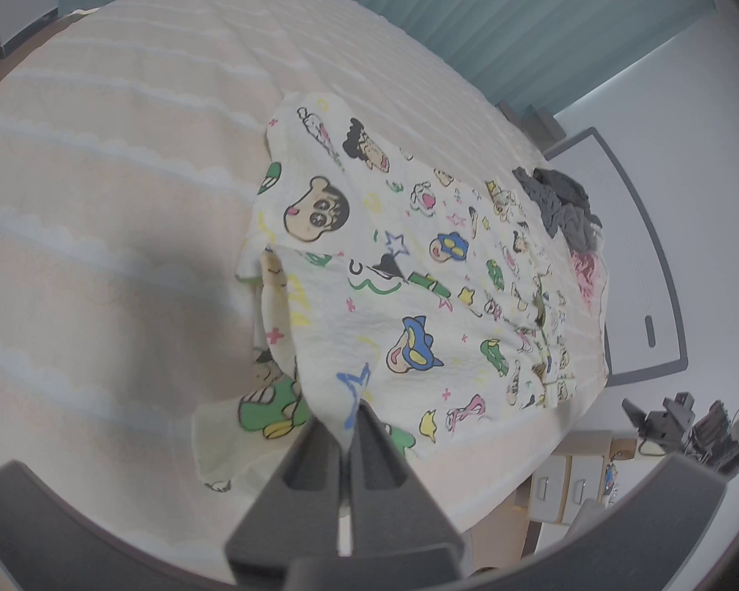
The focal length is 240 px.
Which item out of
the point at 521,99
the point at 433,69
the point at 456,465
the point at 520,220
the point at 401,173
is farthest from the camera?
the point at 521,99

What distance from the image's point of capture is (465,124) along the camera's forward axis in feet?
1.611

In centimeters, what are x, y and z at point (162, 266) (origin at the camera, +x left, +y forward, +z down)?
(11.6, 10.4, -1.4)

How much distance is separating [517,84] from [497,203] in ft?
5.177

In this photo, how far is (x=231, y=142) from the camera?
143 millimetres

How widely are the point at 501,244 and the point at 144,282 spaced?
441 mm

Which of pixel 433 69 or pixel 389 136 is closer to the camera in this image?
pixel 389 136

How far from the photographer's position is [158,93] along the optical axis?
0.111 metres

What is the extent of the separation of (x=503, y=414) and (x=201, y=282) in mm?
315

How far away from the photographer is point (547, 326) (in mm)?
419

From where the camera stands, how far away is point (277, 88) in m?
0.178

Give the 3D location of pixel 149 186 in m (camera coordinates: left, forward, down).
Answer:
(0.141, 0.104, -0.068)

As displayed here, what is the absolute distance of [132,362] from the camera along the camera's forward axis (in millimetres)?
85

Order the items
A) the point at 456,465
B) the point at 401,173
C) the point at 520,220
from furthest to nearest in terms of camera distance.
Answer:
the point at 520,220 > the point at 401,173 > the point at 456,465

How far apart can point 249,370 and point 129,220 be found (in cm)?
11.7

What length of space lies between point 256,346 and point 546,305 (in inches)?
18.96

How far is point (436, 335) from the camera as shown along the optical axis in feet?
0.564

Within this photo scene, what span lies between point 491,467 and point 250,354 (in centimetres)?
27.7

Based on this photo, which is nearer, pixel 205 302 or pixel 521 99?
pixel 205 302

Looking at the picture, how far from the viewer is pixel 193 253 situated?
11.6 centimetres

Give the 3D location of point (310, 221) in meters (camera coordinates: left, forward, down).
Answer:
(0.038, 0.146, -0.048)

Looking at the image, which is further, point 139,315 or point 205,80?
point 205,80

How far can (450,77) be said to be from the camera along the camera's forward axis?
652 mm
